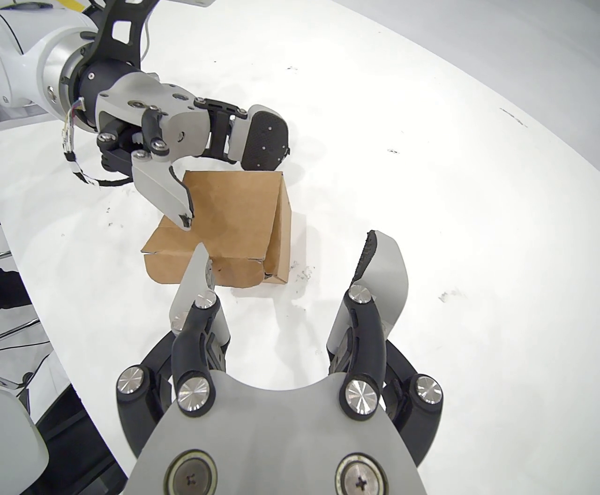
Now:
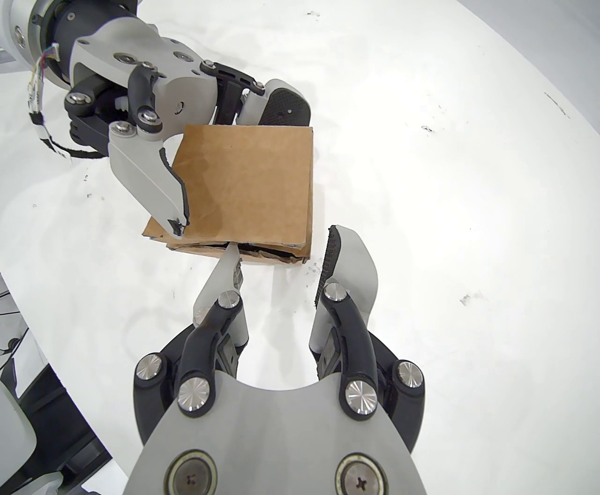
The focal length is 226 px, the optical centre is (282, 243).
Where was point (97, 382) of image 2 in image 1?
[110, 391]
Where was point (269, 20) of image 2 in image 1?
[257, 74]
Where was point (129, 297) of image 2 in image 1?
[141, 310]
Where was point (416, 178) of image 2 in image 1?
[387, 191]
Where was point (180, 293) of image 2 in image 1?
hidden
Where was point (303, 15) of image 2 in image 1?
[285, 69]
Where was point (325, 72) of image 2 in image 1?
[304, 111]
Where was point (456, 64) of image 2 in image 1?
[416, 93]
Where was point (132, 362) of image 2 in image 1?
hidden
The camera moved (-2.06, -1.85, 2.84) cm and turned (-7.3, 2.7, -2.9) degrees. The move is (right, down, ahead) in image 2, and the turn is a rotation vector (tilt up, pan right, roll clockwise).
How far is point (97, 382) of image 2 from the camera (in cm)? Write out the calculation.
Match in image 1: (110, 391)
Lens distortion: small
Without the rotation = (110, 391) rotated by (7.3, -2.7, 2.9) degrees = (99, 349)
Shift in y = 349 − 382 = -33 px
Pixels from centre = 349 − 243 = 106 px
Depth = (focal length × move down − pixels from centre × move ahead) / shift = (226 × (-1.85) − 106 × 2.84) / (-33) = (-418.1 − 301.04) / (-33) = -719.14 / (-33) = 21.8 cm
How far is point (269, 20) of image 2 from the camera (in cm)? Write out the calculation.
Match in image 1: (257, 74)
Lens distortion: too large to triangulate
Estimated depth ≈ 23.1 cm
